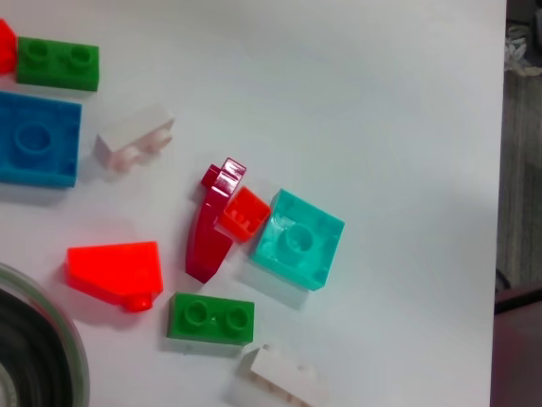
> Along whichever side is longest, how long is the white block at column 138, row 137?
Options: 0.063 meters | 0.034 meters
0.034 meters
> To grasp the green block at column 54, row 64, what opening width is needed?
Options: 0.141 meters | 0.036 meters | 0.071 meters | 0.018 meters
0.018 meters
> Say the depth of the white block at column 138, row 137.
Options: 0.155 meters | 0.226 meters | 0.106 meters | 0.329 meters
0.226 meters
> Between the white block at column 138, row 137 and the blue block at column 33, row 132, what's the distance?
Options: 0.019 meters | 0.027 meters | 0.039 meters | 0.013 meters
0.039 meters
